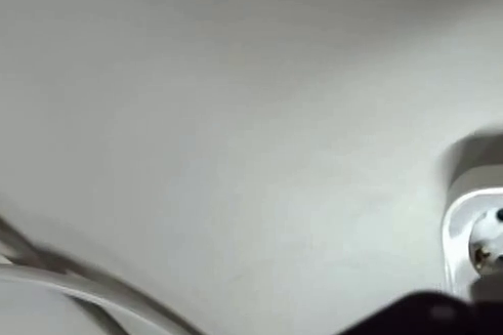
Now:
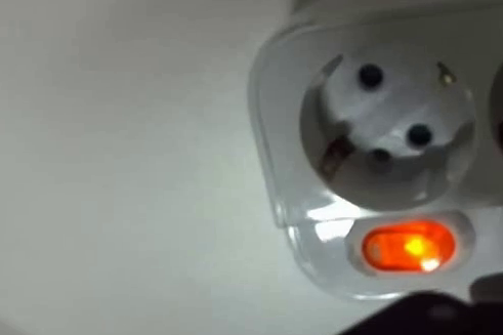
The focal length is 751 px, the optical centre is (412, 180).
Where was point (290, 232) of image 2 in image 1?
hidden
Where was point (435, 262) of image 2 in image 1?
out of view
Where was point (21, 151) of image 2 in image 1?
[281, 241]
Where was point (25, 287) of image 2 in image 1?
[266, 325]
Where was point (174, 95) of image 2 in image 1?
[378, 215]
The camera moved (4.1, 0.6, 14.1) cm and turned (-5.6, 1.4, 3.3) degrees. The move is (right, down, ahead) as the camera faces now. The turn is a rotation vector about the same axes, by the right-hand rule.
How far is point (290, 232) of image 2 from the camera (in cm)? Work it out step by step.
In image 1: hidden, so can't triangulate
Estimated depth ~ 17.9 cm
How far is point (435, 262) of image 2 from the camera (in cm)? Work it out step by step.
In image 1: out of view, so can't triangulate
Estimated depth ~ 18.0 cm
